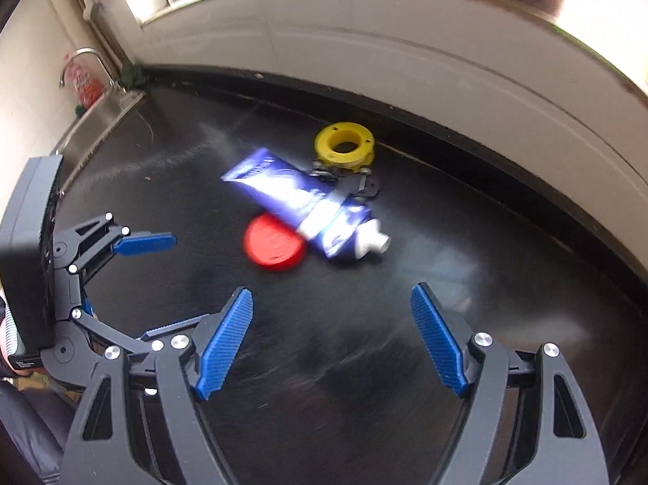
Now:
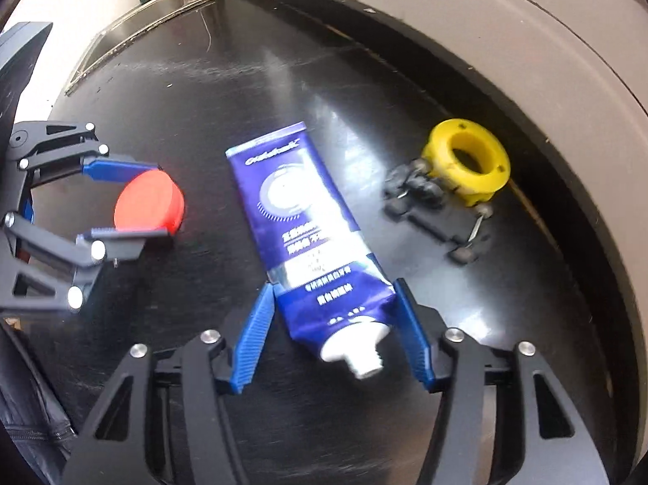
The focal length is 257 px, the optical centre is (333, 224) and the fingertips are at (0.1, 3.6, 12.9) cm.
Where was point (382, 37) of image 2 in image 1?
[273, 91]
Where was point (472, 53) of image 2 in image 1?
[327, 78]
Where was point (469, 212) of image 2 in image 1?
[357, 175]
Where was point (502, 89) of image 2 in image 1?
[352, 91]
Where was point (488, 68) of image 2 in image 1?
[340, 83]
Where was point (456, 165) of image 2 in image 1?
[335, 152]
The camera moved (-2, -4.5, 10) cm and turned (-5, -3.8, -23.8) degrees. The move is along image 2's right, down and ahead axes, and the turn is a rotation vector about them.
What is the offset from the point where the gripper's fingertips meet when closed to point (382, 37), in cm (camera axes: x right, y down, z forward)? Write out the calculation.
Same point in image 1: (273, 91)
Lens distortion: too large to triangulate
Estimated depth ≈ 18.2 cm
Right of the camera ≈ 4.4 cm
Down from the camera ≈ -16.8 cm
From the fingertips = (right, down, depth) − fingertips = (4.4, -16.8, 18.2) − (0.1, 3.6, 12.9) = (4.3, -20.4, 5.3) cm
Would the fingertips close on that exact spot? no
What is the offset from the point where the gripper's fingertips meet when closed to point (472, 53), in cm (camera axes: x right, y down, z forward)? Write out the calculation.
Same point in image 1: (327, 78)
Lens distortion: too large to triangulate
Estimated depth ≈ 13.6 cm
Right of the camera ≈ 10.1 cm
Down from the camera ≈ -12.6 cm
From the fingertips = (right, down, depth) − fingertips = (10.1, -12.6, 13.6) − (0.1, 3.6, 12.9) = (10.0, -16.2, 0.7) cm
Would the fingertips close on that exact spot? no
